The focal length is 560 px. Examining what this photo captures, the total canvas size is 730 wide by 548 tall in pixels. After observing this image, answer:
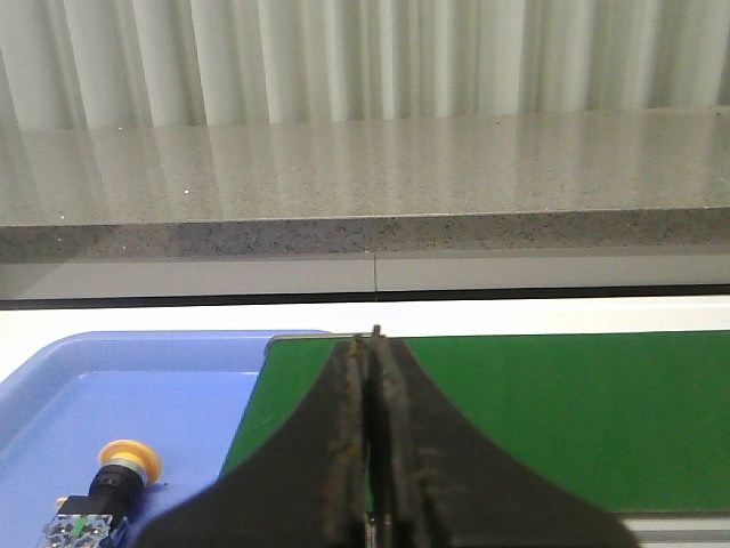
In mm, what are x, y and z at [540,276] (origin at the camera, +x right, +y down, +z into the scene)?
(179, 29, 576)

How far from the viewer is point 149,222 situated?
0.566 m

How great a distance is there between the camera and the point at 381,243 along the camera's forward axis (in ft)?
1.852

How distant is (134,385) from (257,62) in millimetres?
742

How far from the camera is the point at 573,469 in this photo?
0.272 metres

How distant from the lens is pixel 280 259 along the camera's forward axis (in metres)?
0.578

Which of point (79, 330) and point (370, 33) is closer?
point (79, 330)

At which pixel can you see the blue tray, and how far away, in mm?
(149, 376), 474 mm

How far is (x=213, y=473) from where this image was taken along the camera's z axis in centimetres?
37.1

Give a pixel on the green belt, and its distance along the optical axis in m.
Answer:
(548, 422), 0.304 m

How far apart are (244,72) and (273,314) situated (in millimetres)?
648

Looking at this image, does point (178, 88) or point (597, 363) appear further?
point (178, 88)

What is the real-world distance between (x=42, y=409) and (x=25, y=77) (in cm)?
86.9

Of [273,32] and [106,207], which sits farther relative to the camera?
[273,32]

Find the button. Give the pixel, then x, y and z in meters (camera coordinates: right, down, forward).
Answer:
(107, 488), at (-0.148, 0.137, 0.323)

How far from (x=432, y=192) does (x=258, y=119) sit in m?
0.583

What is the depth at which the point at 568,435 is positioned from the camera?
294mm

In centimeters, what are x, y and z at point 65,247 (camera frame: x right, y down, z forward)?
(-30.8, -0.2, 57.7)

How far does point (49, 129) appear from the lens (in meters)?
1.114

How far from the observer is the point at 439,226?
1.811ft
